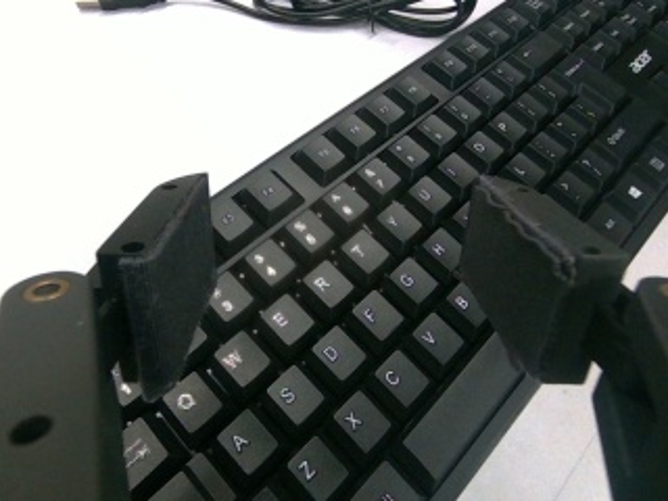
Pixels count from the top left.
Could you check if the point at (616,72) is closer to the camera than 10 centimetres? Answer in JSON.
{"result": false}
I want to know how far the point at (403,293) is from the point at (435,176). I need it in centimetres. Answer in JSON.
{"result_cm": 5.5}
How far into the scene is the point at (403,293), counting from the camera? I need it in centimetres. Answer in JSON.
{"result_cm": 15.7}
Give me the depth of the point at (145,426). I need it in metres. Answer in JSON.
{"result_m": 0.124}
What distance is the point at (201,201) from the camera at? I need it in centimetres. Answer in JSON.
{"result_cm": 10.4}
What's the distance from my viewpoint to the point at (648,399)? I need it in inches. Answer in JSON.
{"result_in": 2.6}
